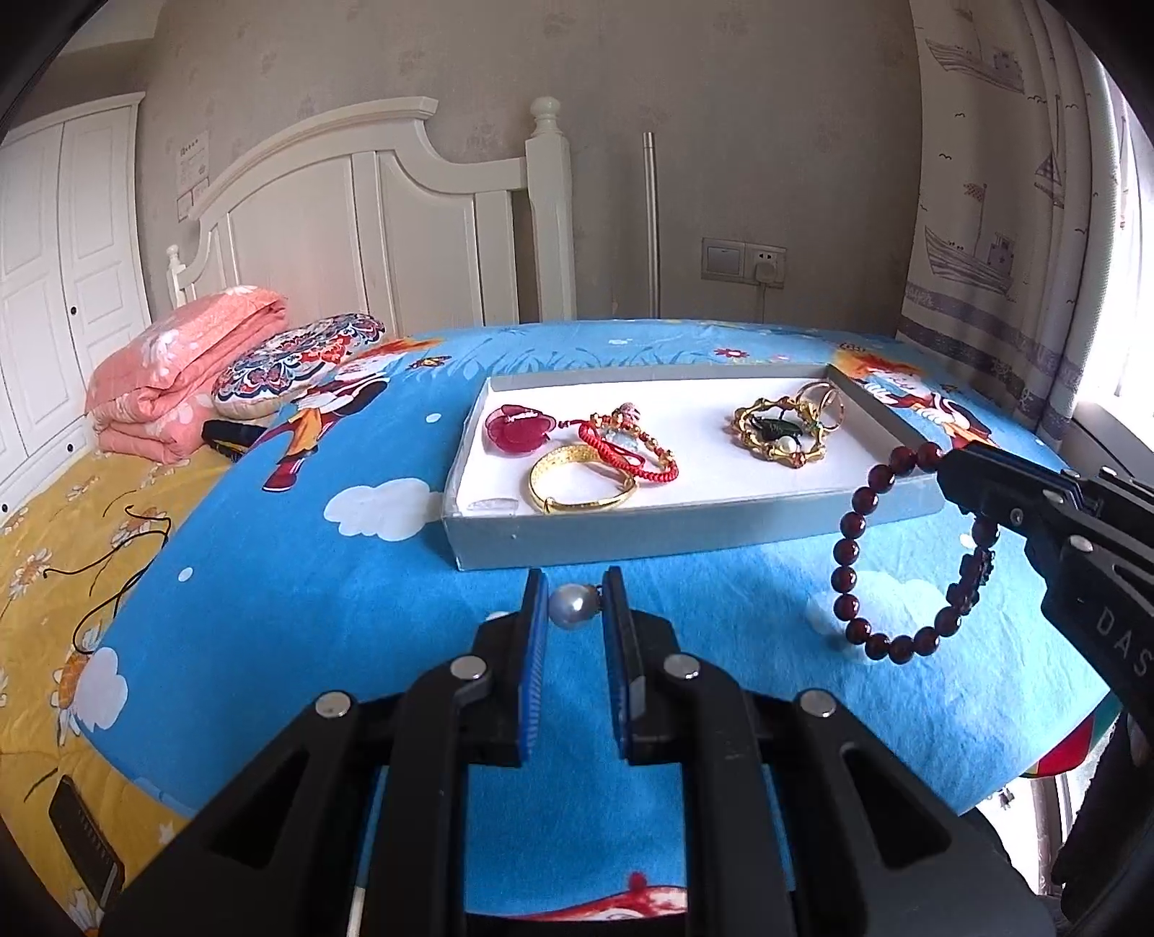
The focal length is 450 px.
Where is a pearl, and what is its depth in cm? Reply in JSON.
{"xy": [574, 607], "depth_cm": 11.9}
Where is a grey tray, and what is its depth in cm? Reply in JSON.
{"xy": [650, 527], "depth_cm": 19.3}
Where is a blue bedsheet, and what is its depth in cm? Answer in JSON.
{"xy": [304, 620], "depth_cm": 17.6}
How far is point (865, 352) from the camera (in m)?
0.48
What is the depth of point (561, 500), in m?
0.24
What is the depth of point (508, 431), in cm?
27.5
